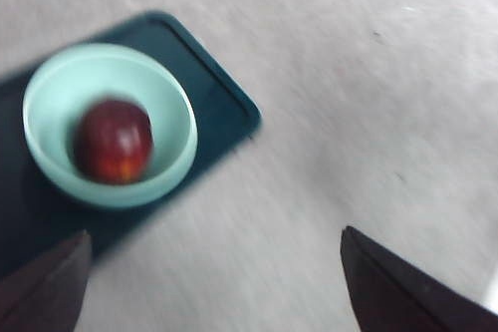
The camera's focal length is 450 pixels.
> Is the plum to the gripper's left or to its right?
Left
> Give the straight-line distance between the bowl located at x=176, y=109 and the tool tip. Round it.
25 centimetres
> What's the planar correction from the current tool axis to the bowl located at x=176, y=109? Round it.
Left 3 centimetres, then down 4 centimetres
